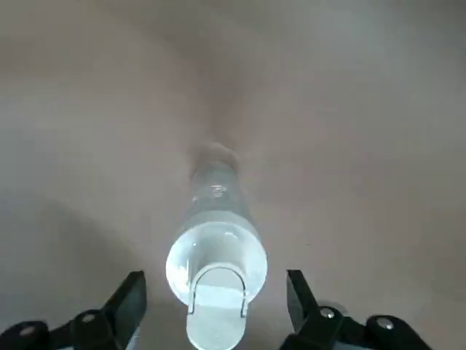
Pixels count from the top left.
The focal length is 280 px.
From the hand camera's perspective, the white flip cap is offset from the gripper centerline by 1.4 cm down.
